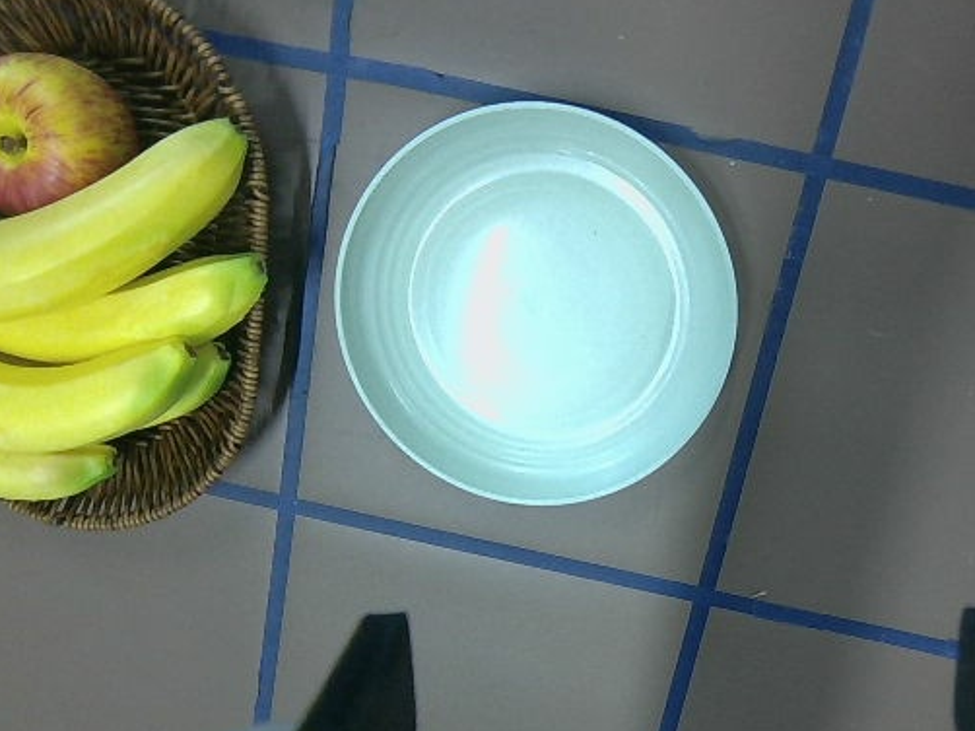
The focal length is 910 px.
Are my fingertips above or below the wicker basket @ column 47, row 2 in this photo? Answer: below
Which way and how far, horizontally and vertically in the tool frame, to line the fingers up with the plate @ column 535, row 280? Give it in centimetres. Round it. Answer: 6 centimetres to the left, then 4 centimetres up
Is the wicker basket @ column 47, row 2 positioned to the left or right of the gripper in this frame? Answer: left
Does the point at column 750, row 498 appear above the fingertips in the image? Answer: yes
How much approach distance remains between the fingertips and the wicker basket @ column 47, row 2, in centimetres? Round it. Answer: 29 centimetres
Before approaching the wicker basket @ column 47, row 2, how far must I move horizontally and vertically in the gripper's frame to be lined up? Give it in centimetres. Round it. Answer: 28 centimetres to the left, then 17 centimetres up
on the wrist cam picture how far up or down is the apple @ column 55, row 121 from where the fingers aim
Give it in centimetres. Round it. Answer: 11 centimetres up
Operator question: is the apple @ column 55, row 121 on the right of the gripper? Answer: no
